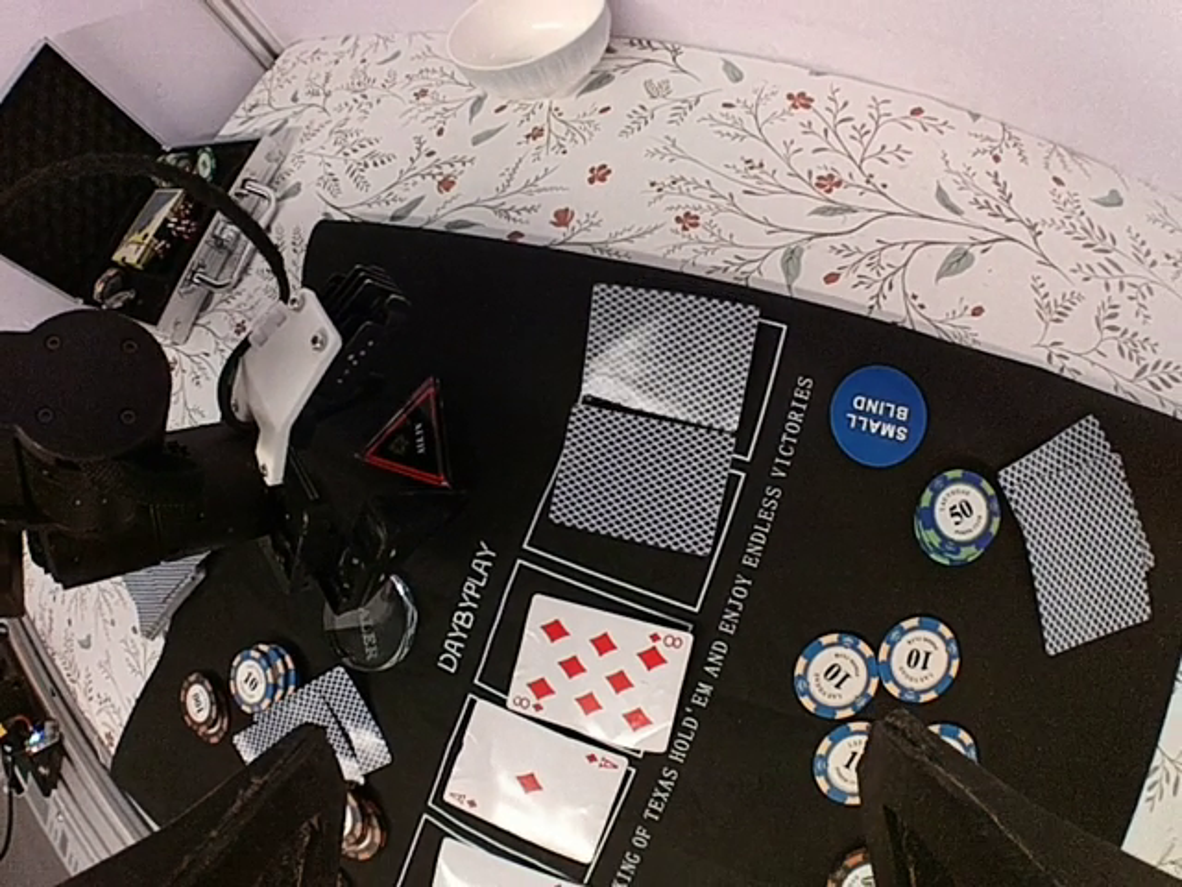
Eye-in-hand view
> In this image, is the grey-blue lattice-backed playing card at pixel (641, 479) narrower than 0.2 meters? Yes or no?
Yes
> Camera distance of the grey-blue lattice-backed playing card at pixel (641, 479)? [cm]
31.4 centimeters
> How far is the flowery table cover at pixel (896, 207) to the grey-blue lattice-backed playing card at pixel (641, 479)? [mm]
219 millimeters
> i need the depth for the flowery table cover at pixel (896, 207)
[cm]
32.3 centimeters
